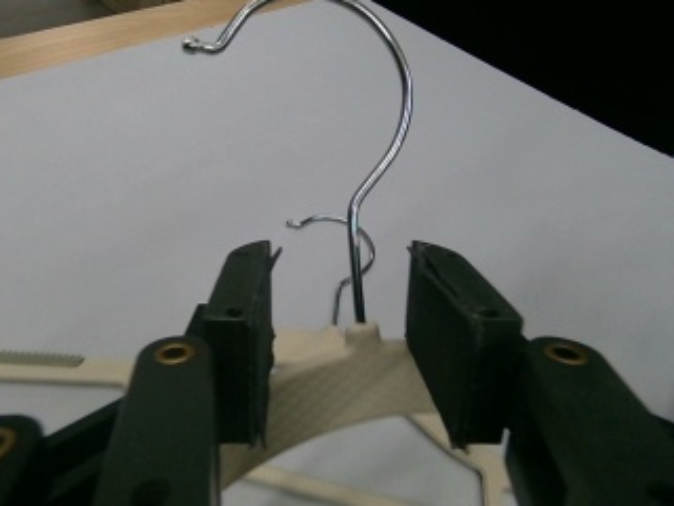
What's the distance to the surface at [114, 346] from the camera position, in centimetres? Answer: 19.1 cm
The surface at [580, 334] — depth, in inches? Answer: 10.0 in
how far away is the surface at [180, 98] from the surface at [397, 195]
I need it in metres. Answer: 0.169 m
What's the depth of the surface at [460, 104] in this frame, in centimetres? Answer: 39.3 cm
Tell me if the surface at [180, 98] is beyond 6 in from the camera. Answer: yes
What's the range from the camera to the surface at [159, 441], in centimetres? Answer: 5.2 cm
